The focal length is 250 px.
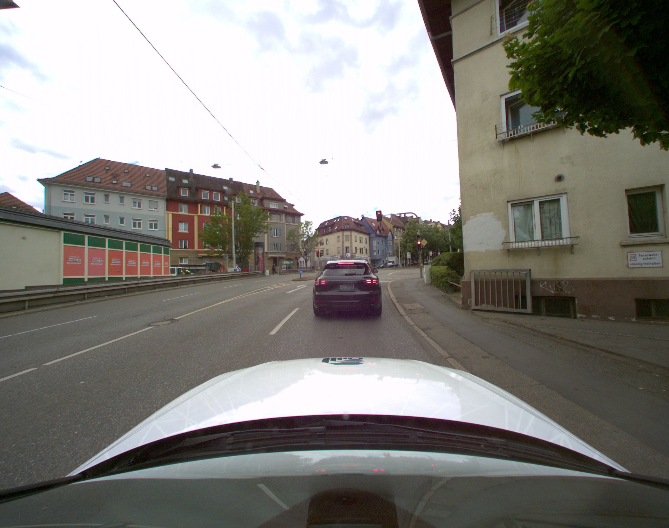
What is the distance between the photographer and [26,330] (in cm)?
645

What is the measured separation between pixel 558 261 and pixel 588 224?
100cm

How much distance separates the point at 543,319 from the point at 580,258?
5.73 feet

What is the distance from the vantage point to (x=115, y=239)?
1499 centimetres

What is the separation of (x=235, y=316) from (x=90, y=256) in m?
12.1

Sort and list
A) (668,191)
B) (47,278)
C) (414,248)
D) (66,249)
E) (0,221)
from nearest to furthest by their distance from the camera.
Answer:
1. (668,191)
2. (0,221)
3. (47,278)
4. (66,249)
5. (414,248)

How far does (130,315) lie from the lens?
7.89 m

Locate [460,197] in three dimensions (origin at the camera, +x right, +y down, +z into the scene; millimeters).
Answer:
(3580, -1907, 7397)

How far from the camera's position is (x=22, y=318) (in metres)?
8.10

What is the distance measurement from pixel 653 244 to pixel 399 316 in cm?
563

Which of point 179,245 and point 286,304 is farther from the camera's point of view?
point 179,245

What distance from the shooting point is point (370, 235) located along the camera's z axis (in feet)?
262

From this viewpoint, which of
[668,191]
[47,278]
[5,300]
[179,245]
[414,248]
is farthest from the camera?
[414,248]

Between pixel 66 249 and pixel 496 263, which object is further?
pixel 66 249

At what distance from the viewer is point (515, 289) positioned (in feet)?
21.7

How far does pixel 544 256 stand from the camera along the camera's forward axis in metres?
6.39

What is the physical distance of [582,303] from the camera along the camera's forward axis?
5.89 m

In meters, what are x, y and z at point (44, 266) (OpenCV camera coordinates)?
(-13.38, 0.18, 11.34)

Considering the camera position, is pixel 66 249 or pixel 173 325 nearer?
pixel 173 325

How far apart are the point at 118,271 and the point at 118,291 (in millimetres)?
3032

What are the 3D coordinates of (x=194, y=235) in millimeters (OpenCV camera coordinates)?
(-26980, -4912, 46545)

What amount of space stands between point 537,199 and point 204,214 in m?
51.7

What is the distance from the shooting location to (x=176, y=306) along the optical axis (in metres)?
9.56
